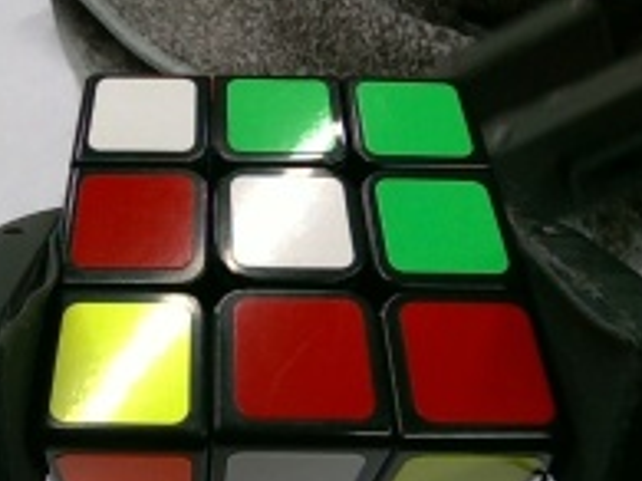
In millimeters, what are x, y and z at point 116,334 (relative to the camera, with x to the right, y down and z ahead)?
(-21, 10, 70)

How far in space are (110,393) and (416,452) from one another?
1.17 inches

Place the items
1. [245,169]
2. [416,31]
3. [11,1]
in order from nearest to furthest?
[245,169] < [416,31] < [11,1]

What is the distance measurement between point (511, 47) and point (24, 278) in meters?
0.13

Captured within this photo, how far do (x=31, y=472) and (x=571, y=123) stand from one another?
0.11 meters

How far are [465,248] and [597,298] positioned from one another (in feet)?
0.05

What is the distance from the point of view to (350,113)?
9.4 cm

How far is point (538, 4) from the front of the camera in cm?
21.9

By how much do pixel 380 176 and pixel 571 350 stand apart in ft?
0.10

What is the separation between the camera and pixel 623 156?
5.63 inches

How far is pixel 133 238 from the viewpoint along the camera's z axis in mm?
77

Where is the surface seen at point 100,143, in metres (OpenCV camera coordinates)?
(-0.027, -0.012, 0.084)

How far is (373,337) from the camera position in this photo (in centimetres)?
7.4

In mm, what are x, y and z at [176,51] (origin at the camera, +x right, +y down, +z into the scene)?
(-46, -60, 222)

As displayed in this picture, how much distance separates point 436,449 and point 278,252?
2.6 centimetres

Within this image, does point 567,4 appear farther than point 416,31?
No

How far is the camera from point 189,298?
0.07m

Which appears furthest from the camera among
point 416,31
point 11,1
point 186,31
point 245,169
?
point 11,1

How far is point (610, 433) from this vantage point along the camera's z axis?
0.07 meters

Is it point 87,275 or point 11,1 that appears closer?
point 87,275

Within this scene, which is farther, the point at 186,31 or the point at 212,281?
the point at 186,31

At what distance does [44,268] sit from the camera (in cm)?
7.3

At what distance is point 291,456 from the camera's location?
0.07 meters
